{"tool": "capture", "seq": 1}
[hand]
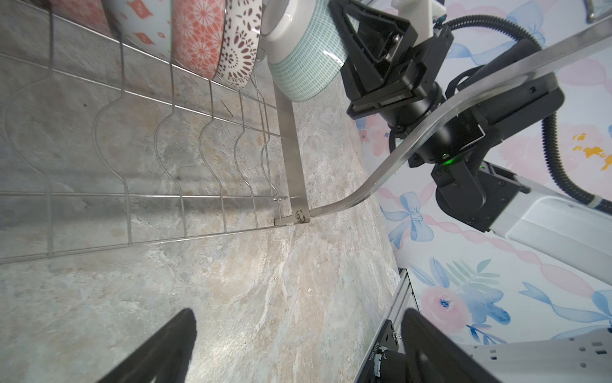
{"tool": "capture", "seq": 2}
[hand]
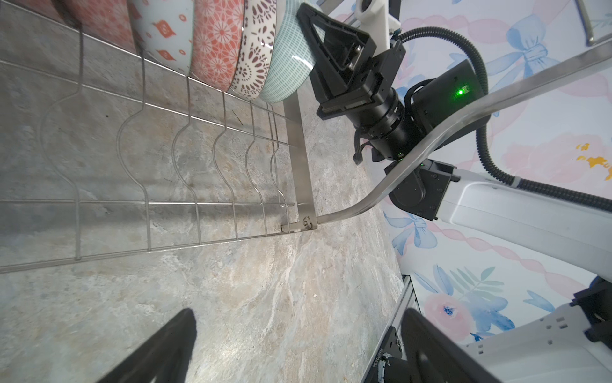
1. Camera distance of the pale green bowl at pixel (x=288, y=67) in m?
roughly 0.220 meters
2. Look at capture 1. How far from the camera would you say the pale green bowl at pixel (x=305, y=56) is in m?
roughly 0.203 meters
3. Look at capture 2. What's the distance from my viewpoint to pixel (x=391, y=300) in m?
roughly 0.554 meters
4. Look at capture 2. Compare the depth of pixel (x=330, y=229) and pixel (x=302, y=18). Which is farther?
pixel (x=330, y=229)
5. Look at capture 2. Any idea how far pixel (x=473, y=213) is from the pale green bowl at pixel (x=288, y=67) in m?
roughly 0.261 meters
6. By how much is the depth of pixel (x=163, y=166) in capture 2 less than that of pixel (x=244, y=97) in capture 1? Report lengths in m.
0.102 meters
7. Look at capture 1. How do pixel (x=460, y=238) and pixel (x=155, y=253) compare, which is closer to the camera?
pixel (x=155, y=253)
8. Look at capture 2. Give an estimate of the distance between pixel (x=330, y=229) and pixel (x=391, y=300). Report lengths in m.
roughly 0.293 meters
